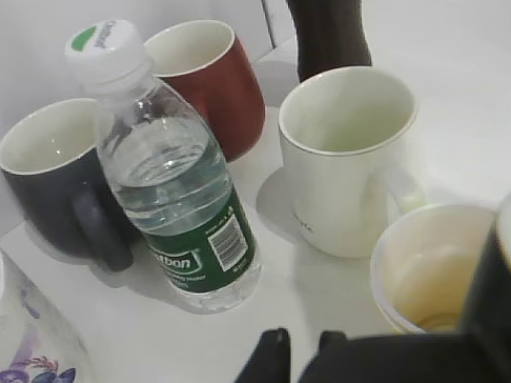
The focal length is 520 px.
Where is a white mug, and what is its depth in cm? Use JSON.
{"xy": [350, 154], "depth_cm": 26.7}
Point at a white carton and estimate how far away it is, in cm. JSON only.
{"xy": [7, 331], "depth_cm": 24.4}
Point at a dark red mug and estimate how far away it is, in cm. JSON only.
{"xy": [207, 79], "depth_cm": 36.2}
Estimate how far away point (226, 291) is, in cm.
30.8
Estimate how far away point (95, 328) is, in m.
0.33
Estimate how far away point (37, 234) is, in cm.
40.4
